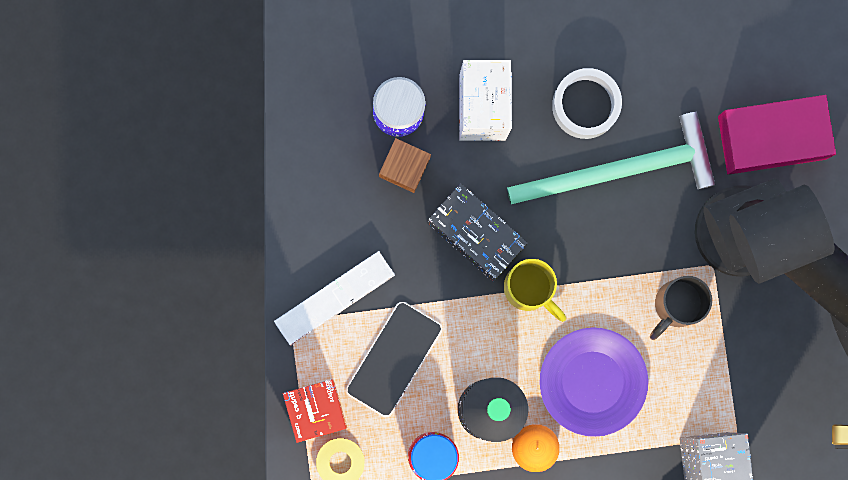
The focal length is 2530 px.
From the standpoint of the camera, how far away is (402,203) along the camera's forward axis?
3.684m

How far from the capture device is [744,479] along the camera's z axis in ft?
11.368

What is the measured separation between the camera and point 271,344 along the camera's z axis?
144.31 inches

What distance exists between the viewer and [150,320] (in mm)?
4418

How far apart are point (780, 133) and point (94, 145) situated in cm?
135.8

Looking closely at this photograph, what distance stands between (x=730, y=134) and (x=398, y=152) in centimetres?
47.6

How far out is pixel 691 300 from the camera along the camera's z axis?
144.77 inches

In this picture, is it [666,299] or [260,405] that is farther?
[260,405]

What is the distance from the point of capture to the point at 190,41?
14.608 feet

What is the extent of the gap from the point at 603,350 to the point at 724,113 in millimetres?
384

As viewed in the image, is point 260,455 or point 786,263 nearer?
point 786,263

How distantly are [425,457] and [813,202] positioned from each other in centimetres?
65.3

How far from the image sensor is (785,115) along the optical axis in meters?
3.626

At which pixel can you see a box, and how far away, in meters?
(315,410), 3.460 meters

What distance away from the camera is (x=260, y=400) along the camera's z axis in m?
4.413

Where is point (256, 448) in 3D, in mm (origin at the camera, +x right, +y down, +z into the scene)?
(-292, 363, 4408)

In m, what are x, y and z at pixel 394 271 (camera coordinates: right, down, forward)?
(-0.043, 0.046, 3.677)

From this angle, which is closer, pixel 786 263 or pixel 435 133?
pixel 786 263
